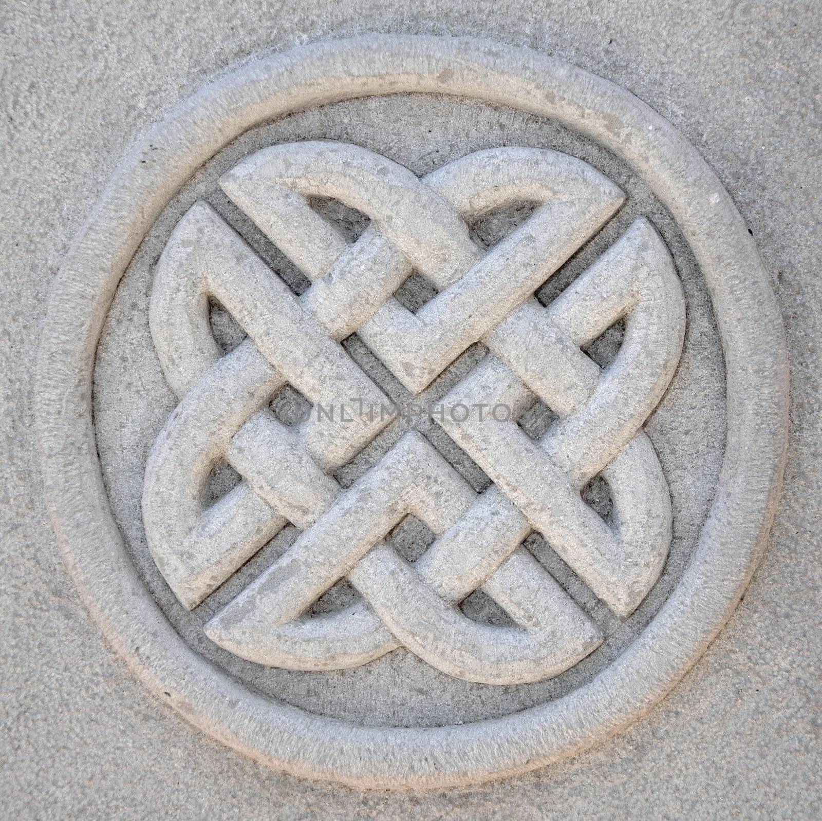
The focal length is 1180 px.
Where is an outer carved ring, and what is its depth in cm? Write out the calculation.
Position in the image: (726, 513)
Edge pixels: (260, 755), (571, 70)
Size in pixels = sqrt((571 - 260)^2 + (755 - 70)^2) = 752 px
Actual size: about 40.0 cm
Distance = focal length * actual size / size in pixels = 1180 * 40.0 / 752 = 62.8 cm
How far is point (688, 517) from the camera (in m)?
0.64
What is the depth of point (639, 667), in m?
0.62
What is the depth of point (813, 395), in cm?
63.9
